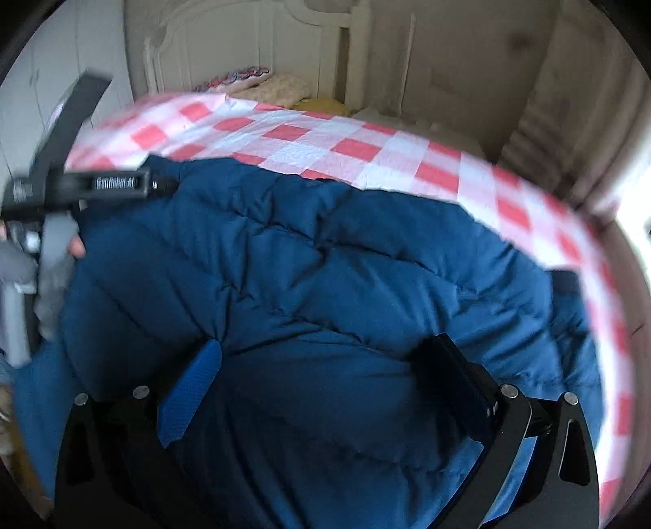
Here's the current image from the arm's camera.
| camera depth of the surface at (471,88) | 666mm |
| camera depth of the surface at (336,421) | 87mm |
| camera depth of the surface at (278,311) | 116mm |
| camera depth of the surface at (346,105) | 903mm |
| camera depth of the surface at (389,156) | 297mm |
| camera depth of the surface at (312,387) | 96mm |
